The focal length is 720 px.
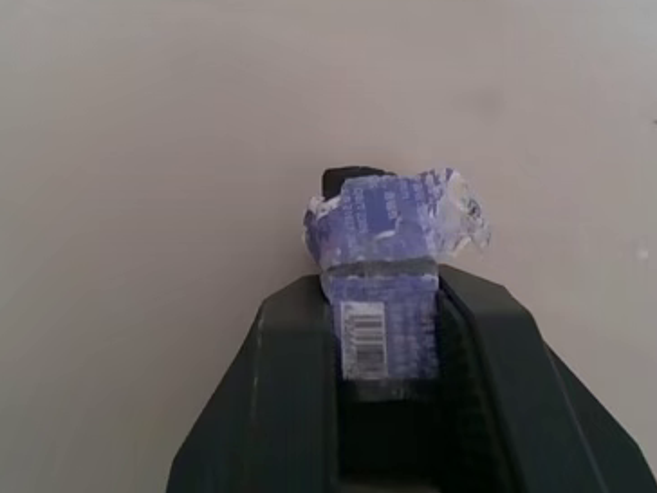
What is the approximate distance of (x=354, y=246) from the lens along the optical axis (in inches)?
3.44

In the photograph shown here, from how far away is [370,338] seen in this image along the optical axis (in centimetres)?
8.2

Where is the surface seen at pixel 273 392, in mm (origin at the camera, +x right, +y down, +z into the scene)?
(-5, 14, 67)

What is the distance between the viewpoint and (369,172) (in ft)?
0.359

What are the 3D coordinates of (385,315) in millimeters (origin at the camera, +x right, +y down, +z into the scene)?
(7, 8, 83)

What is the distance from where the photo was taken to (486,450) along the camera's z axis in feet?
0.211

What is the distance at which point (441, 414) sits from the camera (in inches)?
3.10

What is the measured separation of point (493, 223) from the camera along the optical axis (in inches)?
4.32

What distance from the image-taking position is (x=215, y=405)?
69mm

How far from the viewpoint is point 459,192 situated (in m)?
0.093

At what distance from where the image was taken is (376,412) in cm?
8.1

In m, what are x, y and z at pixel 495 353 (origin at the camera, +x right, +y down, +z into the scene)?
(0.016, 0.010, 0.070)
